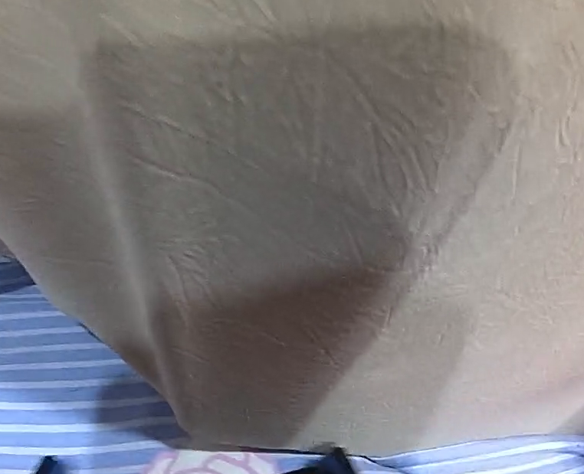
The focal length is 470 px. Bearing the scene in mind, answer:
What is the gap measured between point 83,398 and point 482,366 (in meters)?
0.132

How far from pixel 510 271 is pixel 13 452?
0.160 metres

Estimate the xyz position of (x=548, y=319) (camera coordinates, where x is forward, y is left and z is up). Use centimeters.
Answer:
(10.3, -6.4, -1.6)

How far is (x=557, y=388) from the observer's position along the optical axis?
130mm

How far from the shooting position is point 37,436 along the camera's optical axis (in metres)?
0.136

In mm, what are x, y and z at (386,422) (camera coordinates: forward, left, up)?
(136, -31, -55)

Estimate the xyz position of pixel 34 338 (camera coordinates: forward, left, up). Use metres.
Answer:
(0.161, 0.099, -0.037)

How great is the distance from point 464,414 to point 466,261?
73mm

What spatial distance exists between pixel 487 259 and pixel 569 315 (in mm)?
35

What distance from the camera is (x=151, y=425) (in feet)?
0.481

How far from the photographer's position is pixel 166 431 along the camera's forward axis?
0.479ft

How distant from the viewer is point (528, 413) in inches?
5.65

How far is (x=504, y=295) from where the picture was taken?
0.318ft

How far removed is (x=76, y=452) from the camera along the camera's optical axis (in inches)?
5.30

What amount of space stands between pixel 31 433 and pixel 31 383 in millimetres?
20

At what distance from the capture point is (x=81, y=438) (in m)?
0.139

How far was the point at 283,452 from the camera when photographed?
5.72 inches
